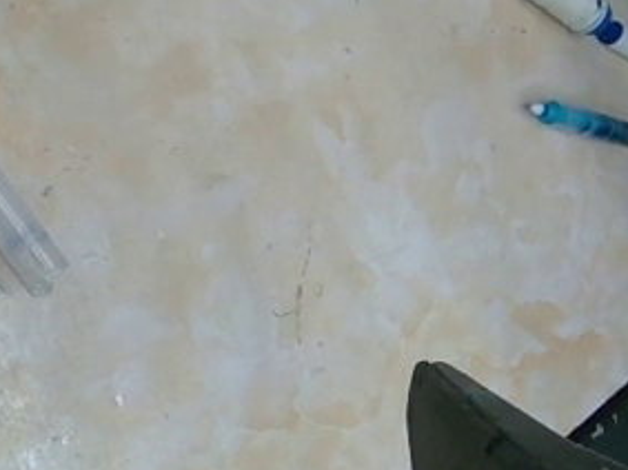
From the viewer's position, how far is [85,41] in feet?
0.814

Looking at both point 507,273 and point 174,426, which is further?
point 507,273

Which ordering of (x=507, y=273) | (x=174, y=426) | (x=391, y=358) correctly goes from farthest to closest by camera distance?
(x=507, y=273) → (x=391, y=358) → (x=174, y=426)

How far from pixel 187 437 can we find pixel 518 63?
0.195 meters

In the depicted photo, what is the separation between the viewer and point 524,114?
367 mm

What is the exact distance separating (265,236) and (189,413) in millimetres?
57

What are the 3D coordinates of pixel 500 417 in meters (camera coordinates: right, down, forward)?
(0.023, 0.023, 0.125)

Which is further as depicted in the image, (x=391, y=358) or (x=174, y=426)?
(x=391, y=358)

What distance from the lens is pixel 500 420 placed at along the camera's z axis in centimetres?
12.3

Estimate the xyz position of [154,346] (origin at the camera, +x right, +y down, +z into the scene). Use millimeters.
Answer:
(-43, 30, 250)

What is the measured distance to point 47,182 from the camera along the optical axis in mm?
236

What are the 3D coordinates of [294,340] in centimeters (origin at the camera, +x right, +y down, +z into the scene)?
(-0.7, 3.1, 28.2)

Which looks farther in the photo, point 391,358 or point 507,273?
point 507,273

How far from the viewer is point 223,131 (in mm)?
274

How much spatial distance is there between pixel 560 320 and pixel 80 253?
196 millimetres

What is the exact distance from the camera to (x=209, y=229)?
26.7 cm

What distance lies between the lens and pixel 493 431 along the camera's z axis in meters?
0.119

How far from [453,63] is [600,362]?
127 mm

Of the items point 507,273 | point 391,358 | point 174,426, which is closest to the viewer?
point 174,426

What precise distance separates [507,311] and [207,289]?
126 mm

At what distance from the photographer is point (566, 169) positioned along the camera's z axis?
37.9 cm

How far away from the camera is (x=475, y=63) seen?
13.84 inches

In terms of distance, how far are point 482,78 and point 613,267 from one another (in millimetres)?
95
